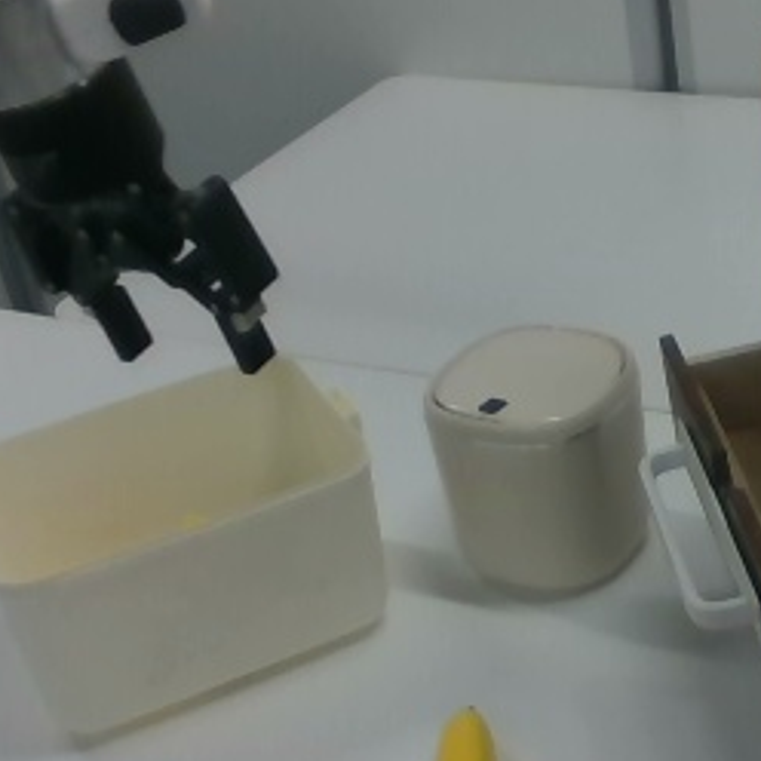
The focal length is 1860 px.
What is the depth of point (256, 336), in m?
0.94
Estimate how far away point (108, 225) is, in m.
0.92
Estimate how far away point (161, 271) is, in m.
0.92
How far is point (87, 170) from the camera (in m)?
0.88
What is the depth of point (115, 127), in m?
0.88
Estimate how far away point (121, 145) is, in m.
0.88
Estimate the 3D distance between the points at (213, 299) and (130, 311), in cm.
10.0
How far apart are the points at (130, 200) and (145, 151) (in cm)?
2.5
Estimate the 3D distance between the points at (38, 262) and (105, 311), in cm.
4.2
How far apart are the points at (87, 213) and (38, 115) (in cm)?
6.6
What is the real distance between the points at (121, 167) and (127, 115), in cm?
2.5
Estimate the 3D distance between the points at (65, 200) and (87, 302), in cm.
10.1
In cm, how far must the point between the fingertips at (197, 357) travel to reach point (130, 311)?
5.0
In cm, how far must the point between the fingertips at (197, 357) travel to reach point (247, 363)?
5.1
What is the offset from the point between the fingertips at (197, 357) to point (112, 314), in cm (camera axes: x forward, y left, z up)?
0.6, 4.7, 2.3
